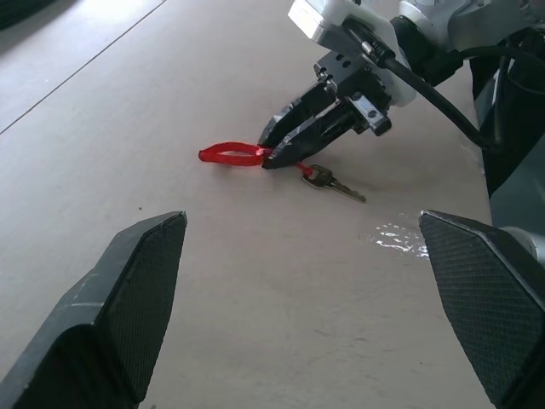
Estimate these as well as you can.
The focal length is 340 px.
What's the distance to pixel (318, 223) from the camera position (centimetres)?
23.6 centimetres

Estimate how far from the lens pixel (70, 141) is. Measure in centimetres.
27.9 centimetres

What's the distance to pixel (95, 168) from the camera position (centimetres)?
26.0 centimetres

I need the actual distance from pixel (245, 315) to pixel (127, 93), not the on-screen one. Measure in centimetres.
25.2 centimetres

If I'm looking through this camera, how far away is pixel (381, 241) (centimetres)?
22.9 centimetres

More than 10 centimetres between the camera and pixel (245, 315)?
yes

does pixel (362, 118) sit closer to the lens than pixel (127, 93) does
yes

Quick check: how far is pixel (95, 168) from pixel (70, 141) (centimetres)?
4.5 centimetres

